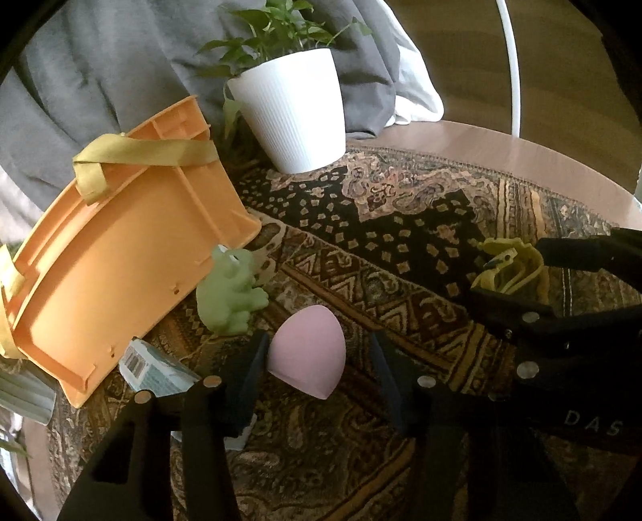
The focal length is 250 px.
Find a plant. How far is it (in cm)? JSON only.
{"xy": [295, 108], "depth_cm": 23.3}
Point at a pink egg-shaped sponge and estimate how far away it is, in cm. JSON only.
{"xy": [308, 350], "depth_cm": 10.4}
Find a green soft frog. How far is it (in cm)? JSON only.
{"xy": [231, 291], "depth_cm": 15.0}
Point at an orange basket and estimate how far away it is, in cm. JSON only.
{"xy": [120, 257], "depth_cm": 14.5}
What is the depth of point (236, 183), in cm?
33.5
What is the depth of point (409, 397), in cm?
6.9
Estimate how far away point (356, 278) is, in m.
0.162
